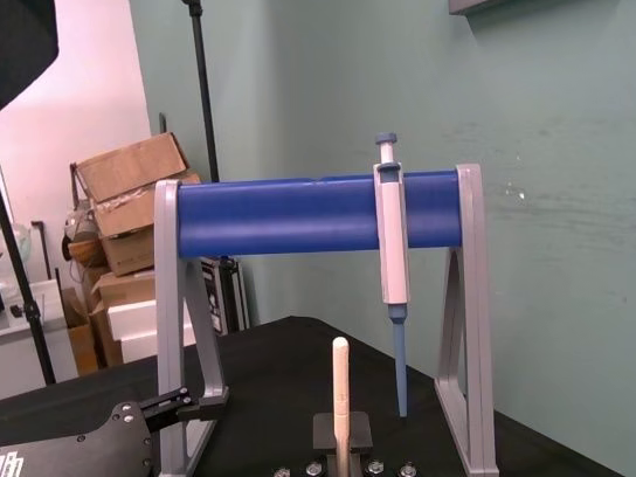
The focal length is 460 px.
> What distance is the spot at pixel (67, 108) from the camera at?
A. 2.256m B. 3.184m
A
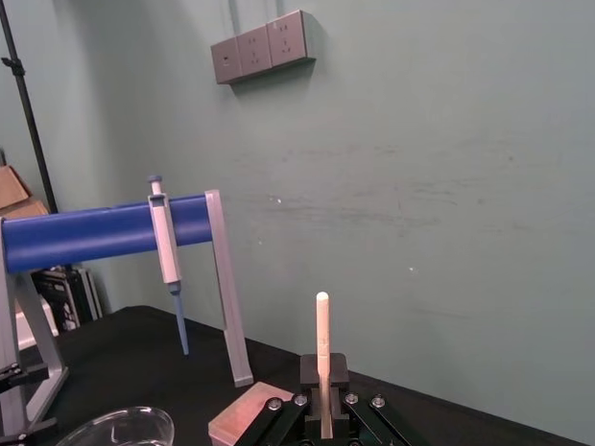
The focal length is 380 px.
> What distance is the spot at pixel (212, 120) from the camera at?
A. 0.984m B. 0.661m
A
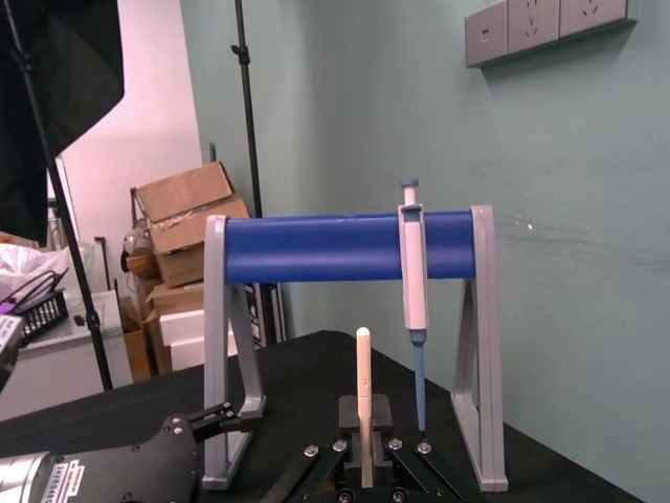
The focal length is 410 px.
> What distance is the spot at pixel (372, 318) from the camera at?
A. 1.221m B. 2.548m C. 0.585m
A
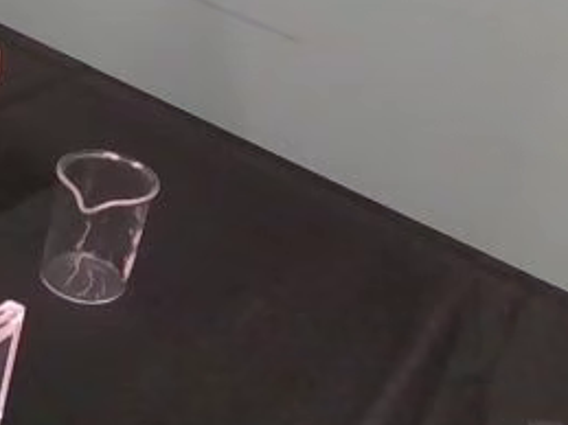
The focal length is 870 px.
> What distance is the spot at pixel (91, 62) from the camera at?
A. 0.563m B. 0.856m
B
